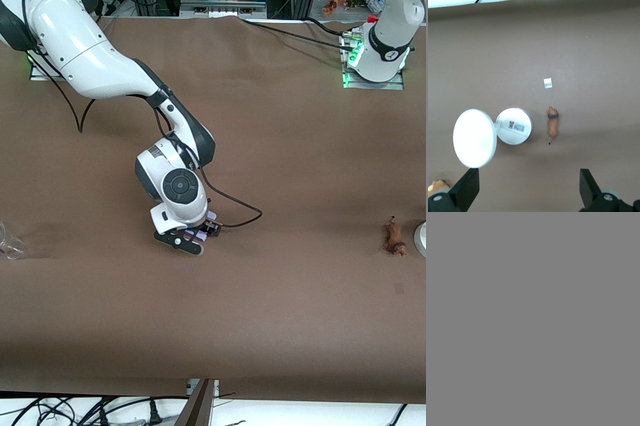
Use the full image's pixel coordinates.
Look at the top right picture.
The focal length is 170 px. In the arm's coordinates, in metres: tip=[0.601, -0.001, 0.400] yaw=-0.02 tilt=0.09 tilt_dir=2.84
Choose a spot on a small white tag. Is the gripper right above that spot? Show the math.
Small white tag: at (548, 83)
Spot straight below the gripper: (548, 118)
Error right in the image ≈ 0.003 m
Error up in the image ≈ 0.117 m
Image right, in the arm's axes = (cos(yaw), sin(yaw)) = (cos(-0.02), sin(-0.02)) = (1.000, -0.020)
Image up, in the arm's axes = (-sin(yaw), cos(yaw)) = (0.020, 1.000)
Move = error right × image right + error up × image up = 0.003 × (1.000, -0.020) + 0.117 × (0.020, 1.000) = (0.005, 0.117) m
New position = tip + move = (0.601, -0.001) + (0.005, 0.117) = (0.606, 0.116) m
Distance to move = √(0.005² + 0.117²) = 0.117 m
Lined up (within 0.02 m)? 0.117 ≥ 0.02, so no
